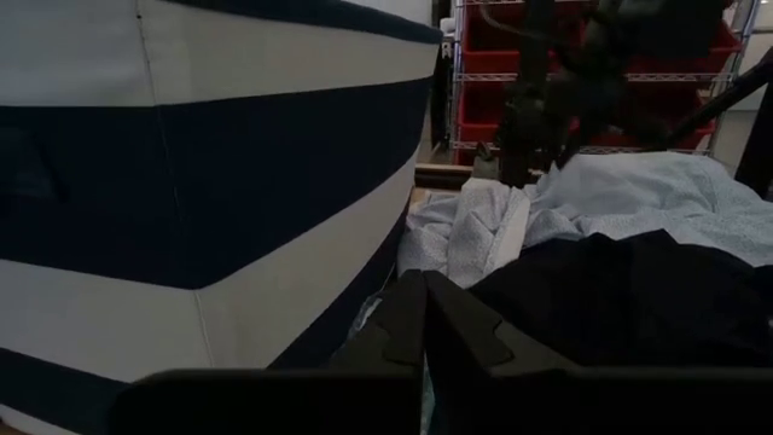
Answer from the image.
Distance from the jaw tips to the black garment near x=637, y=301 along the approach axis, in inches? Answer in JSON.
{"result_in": 4.5}
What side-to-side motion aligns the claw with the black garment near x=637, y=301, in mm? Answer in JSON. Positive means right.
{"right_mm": 144}
